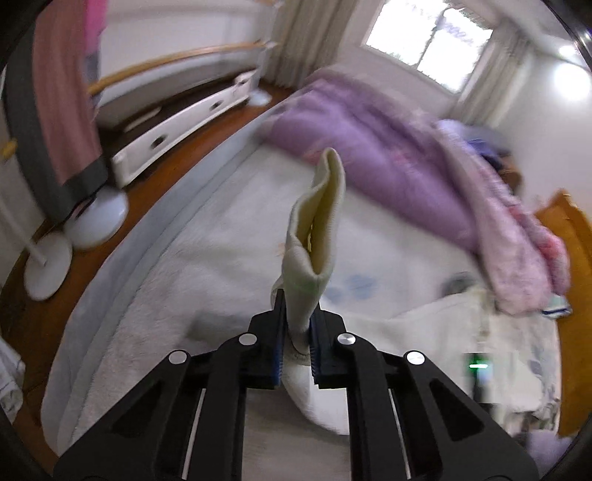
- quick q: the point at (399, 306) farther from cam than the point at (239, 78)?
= no
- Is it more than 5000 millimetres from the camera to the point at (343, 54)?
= no
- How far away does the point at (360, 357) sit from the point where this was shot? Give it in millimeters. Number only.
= 67
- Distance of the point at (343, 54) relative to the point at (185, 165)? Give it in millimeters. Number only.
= 2377
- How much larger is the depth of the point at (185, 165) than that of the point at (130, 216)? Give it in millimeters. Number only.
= 288
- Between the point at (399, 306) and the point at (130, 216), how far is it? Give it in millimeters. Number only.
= 1101
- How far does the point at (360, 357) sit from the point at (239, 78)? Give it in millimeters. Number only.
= 1985
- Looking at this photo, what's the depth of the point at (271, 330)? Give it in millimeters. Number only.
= 86
